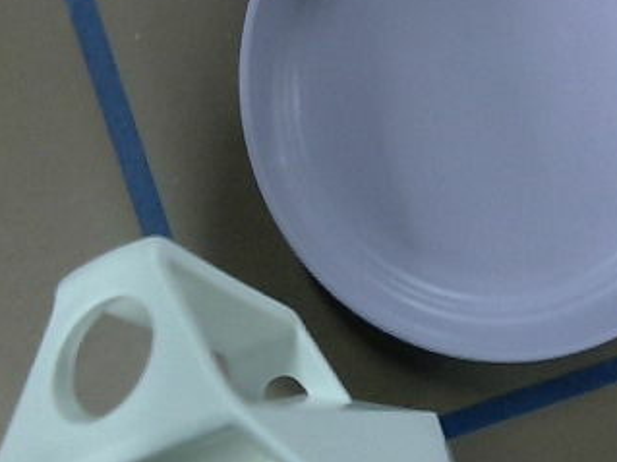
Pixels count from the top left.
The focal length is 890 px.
the spot at pixel (387, 4) camera depth ... 33.4 cm
the spot at pixel (22, 360) to the spot at pixel (333, 182) straight line ... 13.0 cm
the spot at pixel (581, 383) camera range ... 35.1 cm
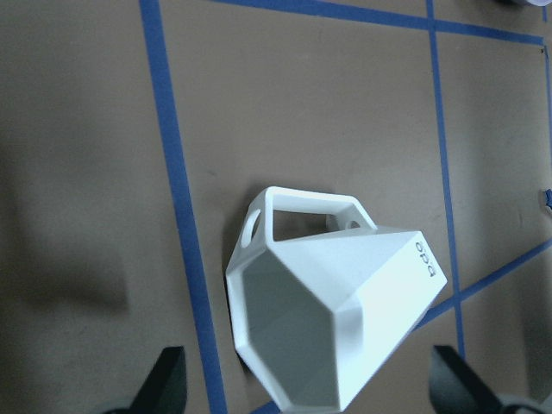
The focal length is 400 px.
the spot at pixel (113, 375) camera depth ... 18.1 cm
the spot at pixel (146, 354) to the spot at pixel (123, 90) straight line ... 12.4 cm
the spot at pixel (354, 222) camera range ... 24.9 cm
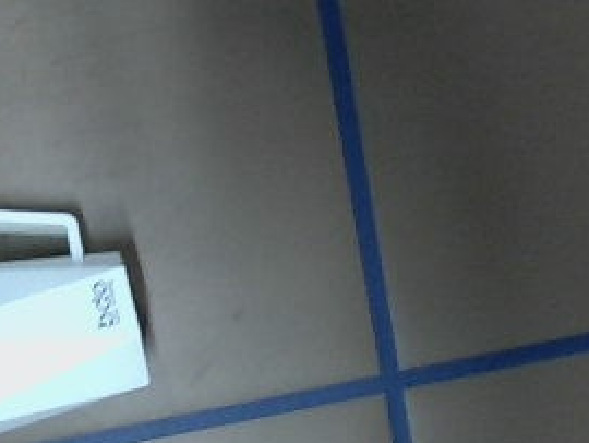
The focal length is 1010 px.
the spot at pixel (131, 276) camera depth ... 48.8 cm
the spot at pixel (293, 345) to the spot at pixel (577, 208) straight line ... 15.5 cm
the spot at pixel (395, 385) camera range ... 51.3 cm
